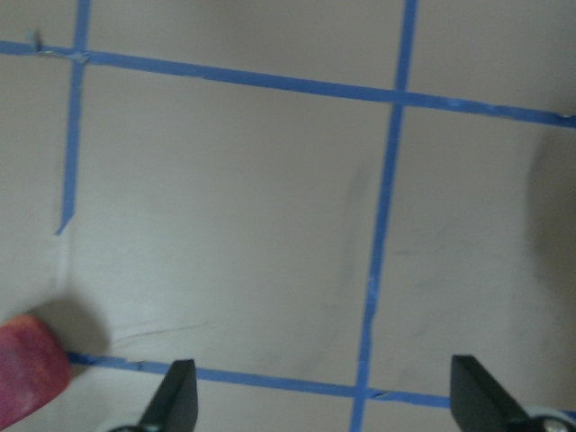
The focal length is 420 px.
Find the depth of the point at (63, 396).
33.5 centimeters

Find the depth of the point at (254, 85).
31.1 centimeters

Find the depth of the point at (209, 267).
32.5 centimeters

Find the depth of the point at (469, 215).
32.2 centimeters

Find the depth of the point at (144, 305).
32.8 centimeters

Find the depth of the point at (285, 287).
32.7 centimeters

